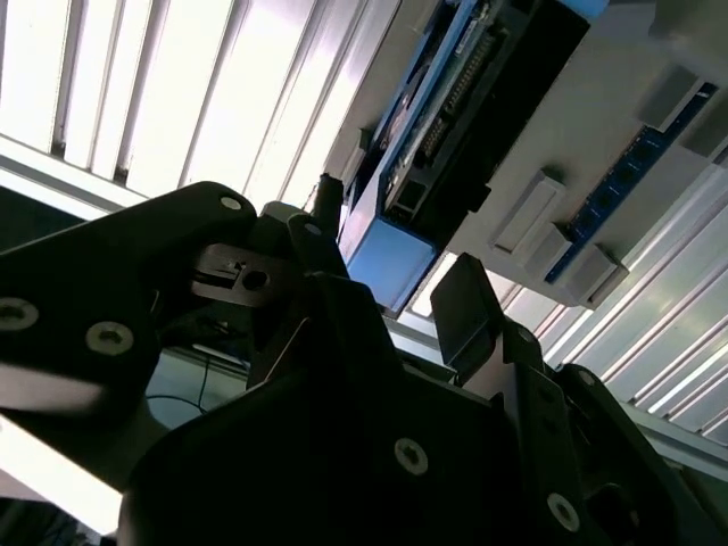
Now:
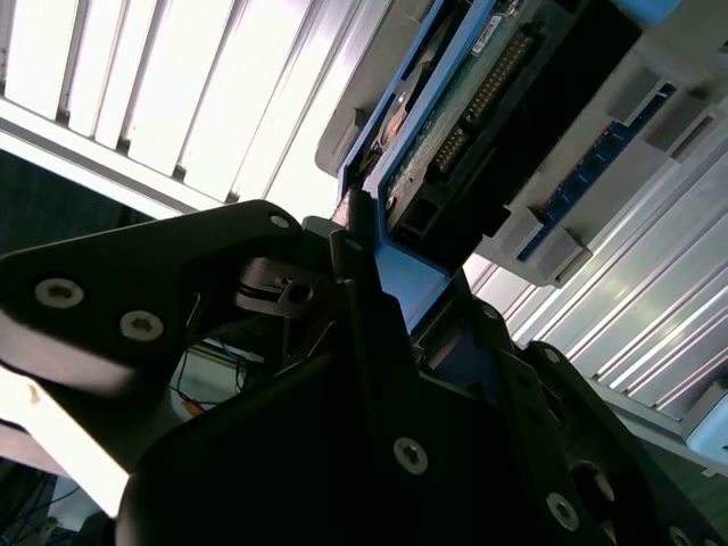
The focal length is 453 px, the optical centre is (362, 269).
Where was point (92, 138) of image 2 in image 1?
[89, 169]
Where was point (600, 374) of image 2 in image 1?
[637, 398]
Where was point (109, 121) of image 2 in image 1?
[105, 150]
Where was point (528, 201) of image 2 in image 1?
[553, 217]
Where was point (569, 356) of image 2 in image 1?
[603, 379]
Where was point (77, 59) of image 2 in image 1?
[69, 88]
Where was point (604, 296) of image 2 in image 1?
[641, 315]
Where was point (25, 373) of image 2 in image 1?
out of view
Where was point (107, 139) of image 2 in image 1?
[104, 170]
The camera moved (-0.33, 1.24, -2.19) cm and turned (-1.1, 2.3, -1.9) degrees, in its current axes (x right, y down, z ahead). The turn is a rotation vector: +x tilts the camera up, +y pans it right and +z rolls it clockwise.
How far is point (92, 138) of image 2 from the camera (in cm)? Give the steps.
Match in image 1: (89, 169)
Lens distortion: small
Corrected for the turn = (89, 169) rotated by (1.1, -2.3, 1.9) degrees = (66, 148)
Disparity in x = 66 − 92 = -26 px
Pixels from centre = 66 − 362 = -296 px
Depth = (focal length × move right − pixels from centre × move ahead) ÷ disparity = (453 × (-0.33) − (-296) × (-2.19)) ÷ (-26) = (-149.49 − 648.24) ÷ (-26) = -797.73 ÷ (-26) = 30.7 cm
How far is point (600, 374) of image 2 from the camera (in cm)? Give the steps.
Match in image 1: (637, 398)
Lens distortion: small
Corrected for the turn = (637, 398) rotated by (1.1, -2.3, 1.9) degrees = (607, 394)
Disparity in y = 394 − 374 = 20 px
Pixels from centre = 394 − 269 = 125 px
Depth = (focal length × move down − pixels from centre × move ahead) ÷ disparity = (453 × 1.24 − 125 × (-2.19)) ÷ 20 = (561.72 − (-273.75)) ÷ 20 = 835.47 ÷ 20 = 41.8 cm
